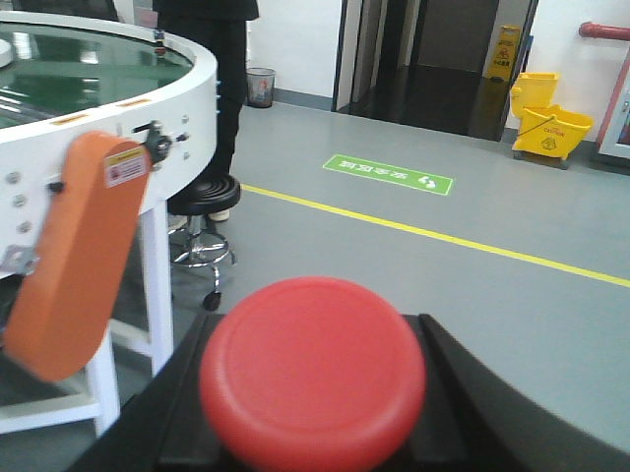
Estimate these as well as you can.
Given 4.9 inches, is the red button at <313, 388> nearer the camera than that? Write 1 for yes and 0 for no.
1
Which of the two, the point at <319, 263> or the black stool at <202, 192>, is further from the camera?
point at <319, 263>
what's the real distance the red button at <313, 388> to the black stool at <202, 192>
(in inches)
62.3
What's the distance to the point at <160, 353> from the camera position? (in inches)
51.1
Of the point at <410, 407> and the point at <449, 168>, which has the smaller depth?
point at <410, 407>
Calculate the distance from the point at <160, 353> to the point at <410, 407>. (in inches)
52.5
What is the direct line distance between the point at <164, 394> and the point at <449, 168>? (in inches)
124.3
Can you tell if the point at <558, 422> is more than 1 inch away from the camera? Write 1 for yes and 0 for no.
1
